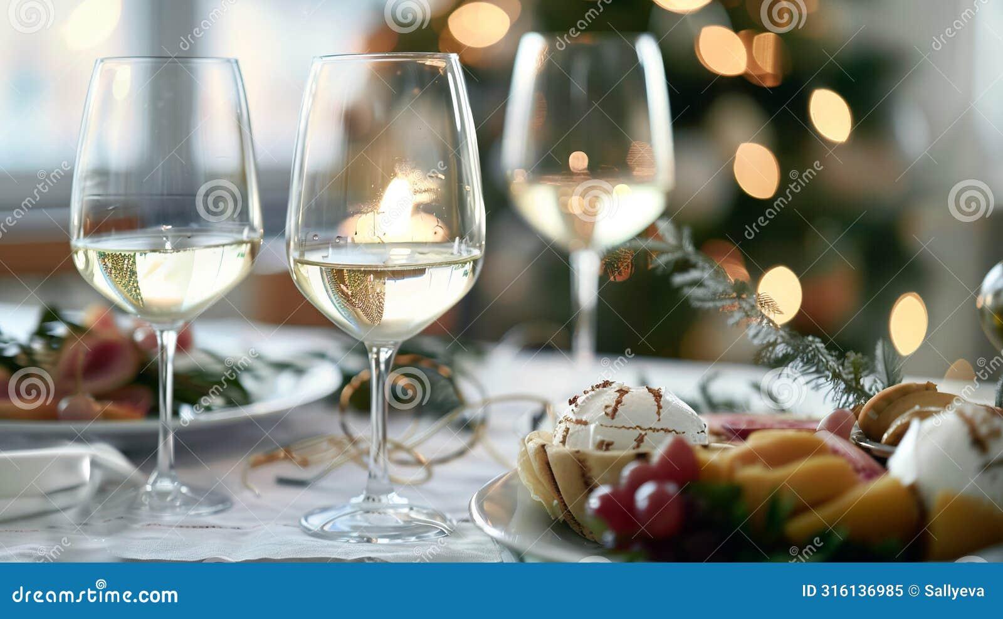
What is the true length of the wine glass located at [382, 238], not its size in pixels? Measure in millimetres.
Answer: 217 mm
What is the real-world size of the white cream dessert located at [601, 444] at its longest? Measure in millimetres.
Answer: 74 mm
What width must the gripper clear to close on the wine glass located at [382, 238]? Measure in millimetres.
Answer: 88 mm
